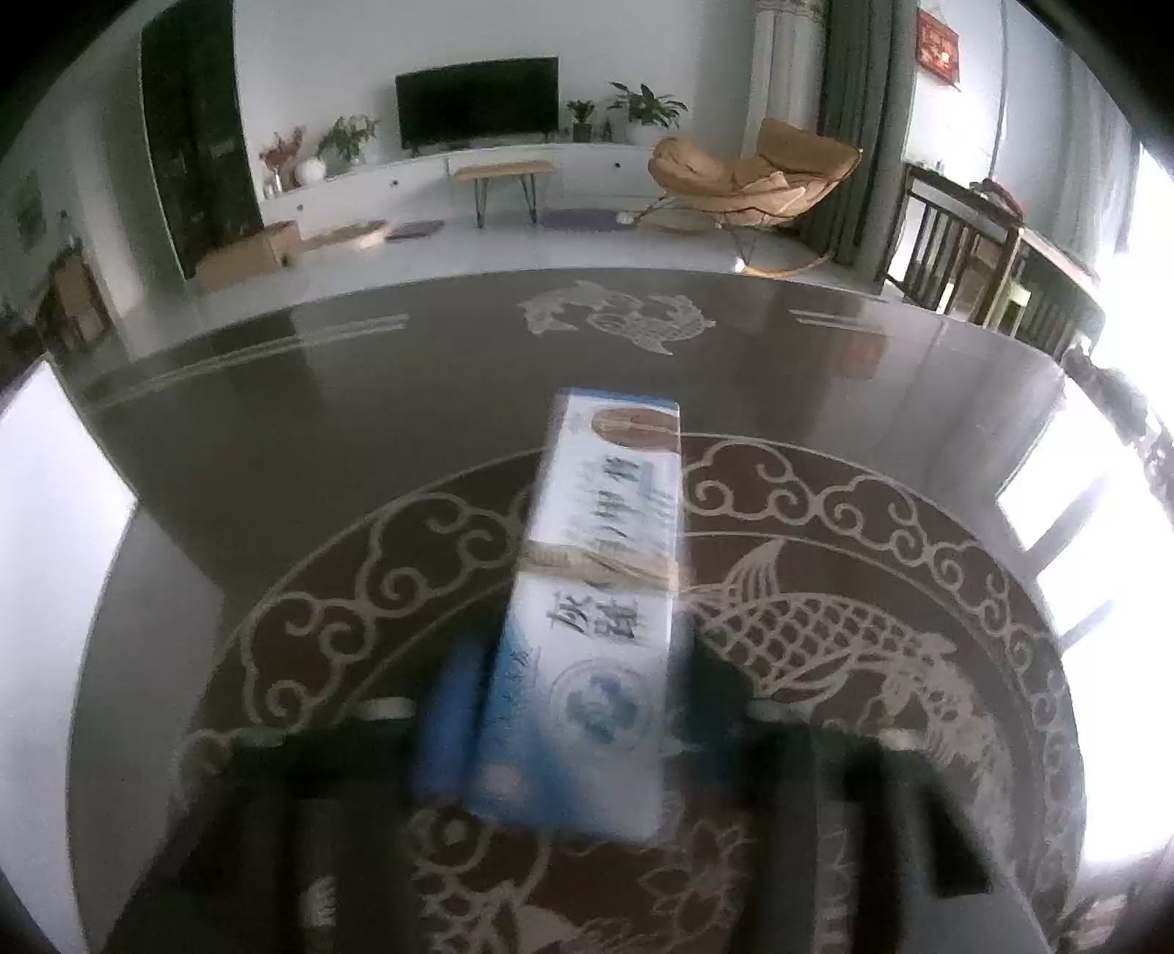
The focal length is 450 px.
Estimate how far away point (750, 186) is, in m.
1.166
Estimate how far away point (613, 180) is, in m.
1.961
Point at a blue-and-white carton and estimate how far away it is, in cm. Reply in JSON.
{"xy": [572, 723], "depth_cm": 8.7}
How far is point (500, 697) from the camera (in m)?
0.091
